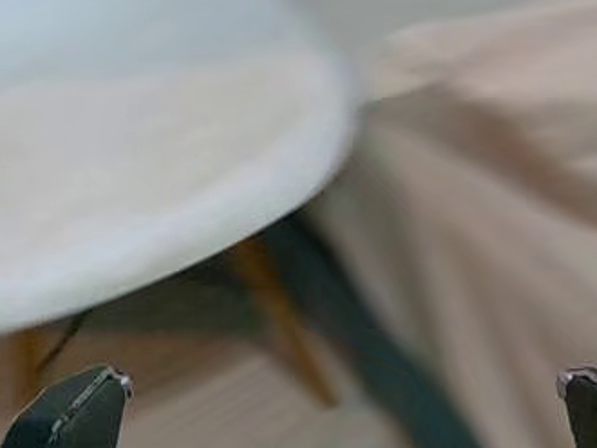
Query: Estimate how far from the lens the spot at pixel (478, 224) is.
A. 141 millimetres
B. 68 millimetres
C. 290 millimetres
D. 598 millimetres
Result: D
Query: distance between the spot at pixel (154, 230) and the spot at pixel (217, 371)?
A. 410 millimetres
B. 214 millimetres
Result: A
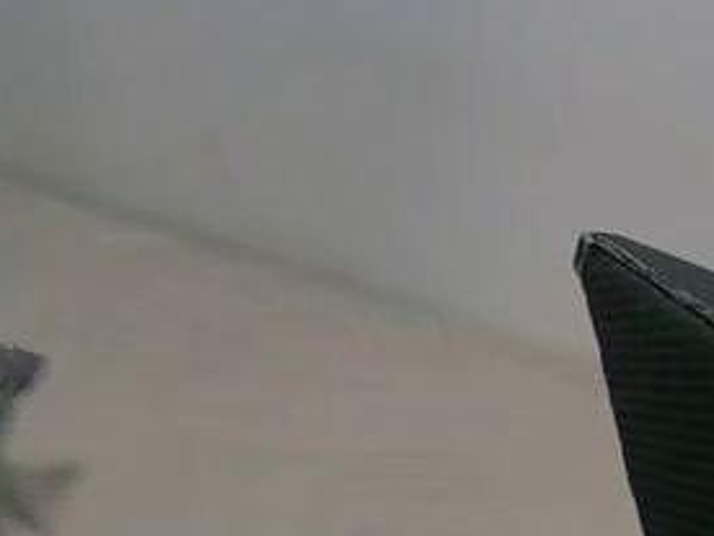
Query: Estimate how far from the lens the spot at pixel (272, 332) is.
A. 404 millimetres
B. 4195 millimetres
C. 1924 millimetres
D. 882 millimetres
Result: D
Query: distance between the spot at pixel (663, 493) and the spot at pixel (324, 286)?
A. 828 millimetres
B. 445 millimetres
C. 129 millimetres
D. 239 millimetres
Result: A
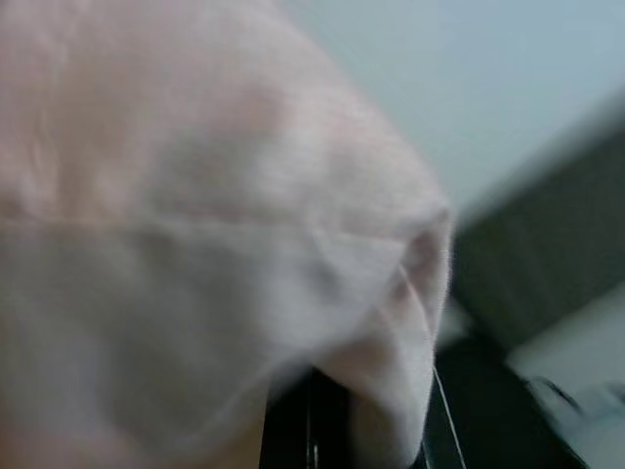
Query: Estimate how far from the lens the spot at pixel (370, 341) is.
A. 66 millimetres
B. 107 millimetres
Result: A
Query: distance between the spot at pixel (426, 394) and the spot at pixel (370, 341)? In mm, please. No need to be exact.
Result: 12 millimetres.
